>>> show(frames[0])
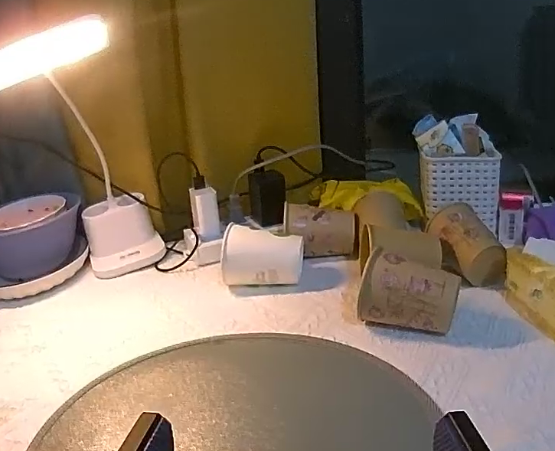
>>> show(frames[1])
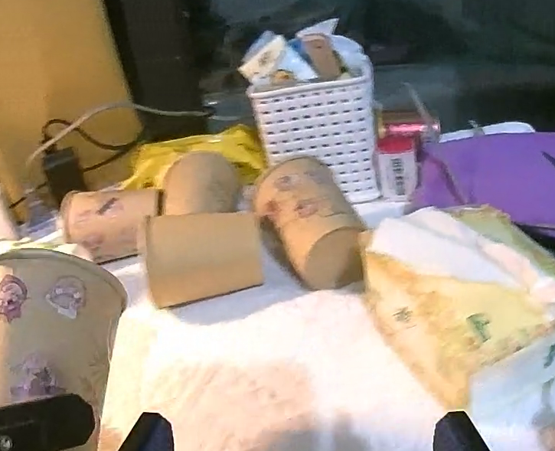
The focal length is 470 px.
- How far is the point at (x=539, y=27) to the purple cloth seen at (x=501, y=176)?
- 20 inches.
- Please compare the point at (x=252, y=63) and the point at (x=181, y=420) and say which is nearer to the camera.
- The point at (x=181, y=420).
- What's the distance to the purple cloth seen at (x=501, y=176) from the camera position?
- 14 inches.
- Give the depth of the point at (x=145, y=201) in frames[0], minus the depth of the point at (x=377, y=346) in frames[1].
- 15 inches.
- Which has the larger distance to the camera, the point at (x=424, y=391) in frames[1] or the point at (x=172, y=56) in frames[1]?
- The point at (x=172, y=56) in frames[1].
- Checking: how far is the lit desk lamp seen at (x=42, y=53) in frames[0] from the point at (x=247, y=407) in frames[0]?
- 16 inches.
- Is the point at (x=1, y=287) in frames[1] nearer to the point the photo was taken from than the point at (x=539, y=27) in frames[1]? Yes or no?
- Yes.
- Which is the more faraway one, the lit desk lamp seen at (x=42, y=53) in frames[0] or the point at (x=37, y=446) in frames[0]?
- The lit desk lamp seen at (x=42, y=53) in frames[0].
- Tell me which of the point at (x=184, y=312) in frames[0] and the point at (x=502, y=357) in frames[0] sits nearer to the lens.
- The point at (x=502, y=357) in frames[0].
